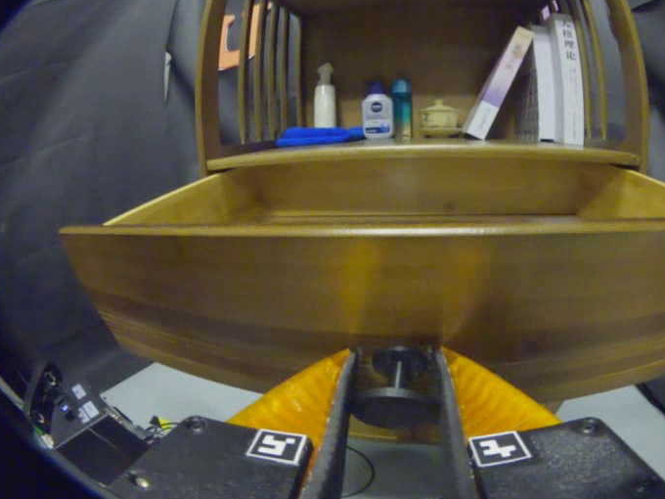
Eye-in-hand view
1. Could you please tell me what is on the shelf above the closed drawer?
The drawer is actually open; bottles, a cloth, a lidded pot and books are above it.
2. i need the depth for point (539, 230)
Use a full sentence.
Point (539, 230) appears at a camera distance of 4.5 inches.
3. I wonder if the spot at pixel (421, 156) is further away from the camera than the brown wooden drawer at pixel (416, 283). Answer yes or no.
Yes
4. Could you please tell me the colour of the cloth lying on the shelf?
Bright blue.
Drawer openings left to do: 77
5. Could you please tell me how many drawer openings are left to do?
77 drawer openings.
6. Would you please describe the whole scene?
A gripper with orange fingers is in front of a wooden cabinet whose drawer is pulled open. On the shelf above are a few bottles, a cloth, a small lidded pot and some books. Dark fabric hangs behind the cabinet, and some electronic equipment sits on the floor to the left.
